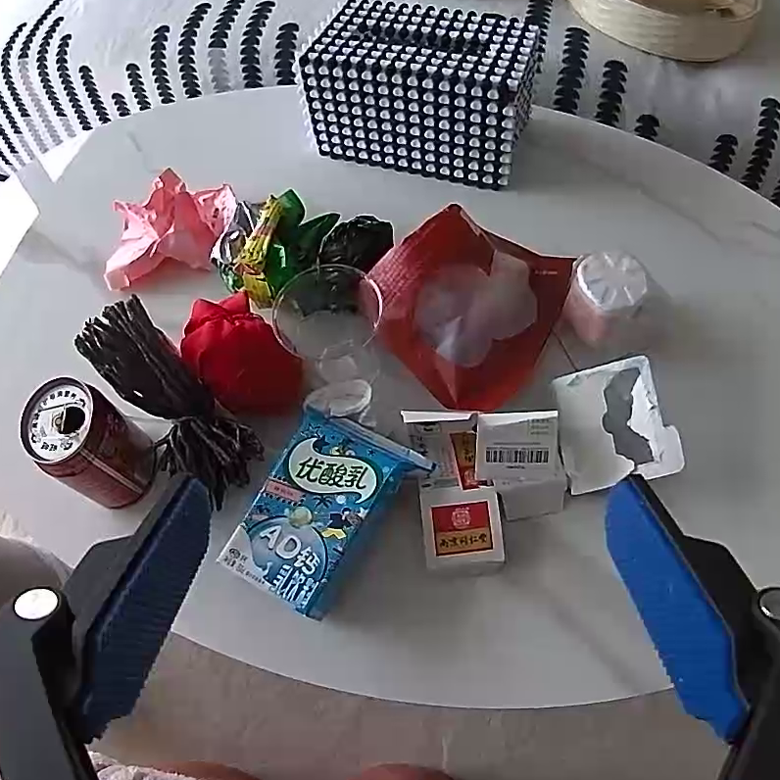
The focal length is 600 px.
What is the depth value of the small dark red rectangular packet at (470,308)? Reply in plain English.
Depth: 39.3 centimeters.
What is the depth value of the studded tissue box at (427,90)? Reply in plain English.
Depth: 44.5 centimeters.
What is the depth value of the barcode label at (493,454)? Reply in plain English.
Depth: 34.5 centimeters.
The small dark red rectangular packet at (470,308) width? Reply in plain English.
I'd say 12.6 centimeters.
